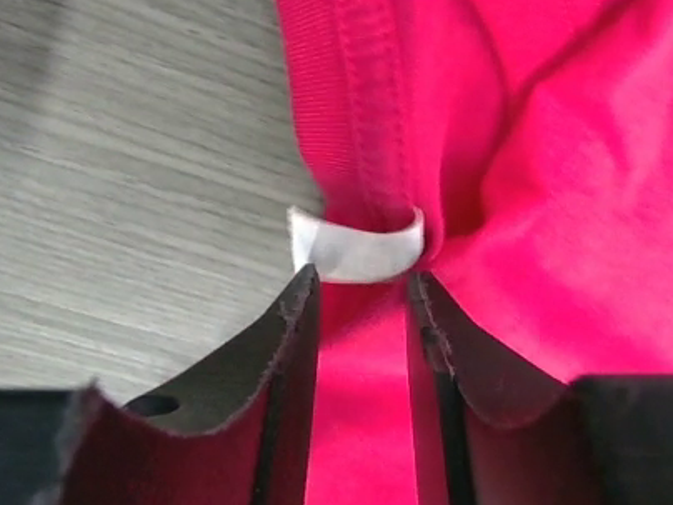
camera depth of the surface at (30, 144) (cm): 15.0
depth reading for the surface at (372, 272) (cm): 15.4
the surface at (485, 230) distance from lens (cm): 15.3
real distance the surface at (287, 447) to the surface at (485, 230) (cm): 8.5
